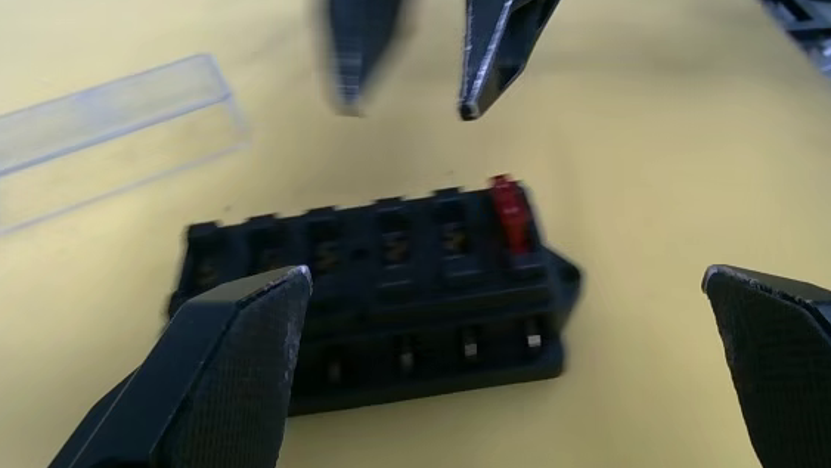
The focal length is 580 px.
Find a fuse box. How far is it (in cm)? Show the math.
Location: (372, 293)
Opposite edges: (360, 206), (390, 400)
Size in pixels = √((390 − 360)² + (400 − 206)²) = 196 px
Actual size ≈ 4.9 cm
Depth = focal length × actual size ÷ size in pixels = 580 × 4.9 ÷ 196 = 14.5 cm
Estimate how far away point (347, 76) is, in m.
0.129
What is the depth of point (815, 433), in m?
0.072
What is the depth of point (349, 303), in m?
0.132
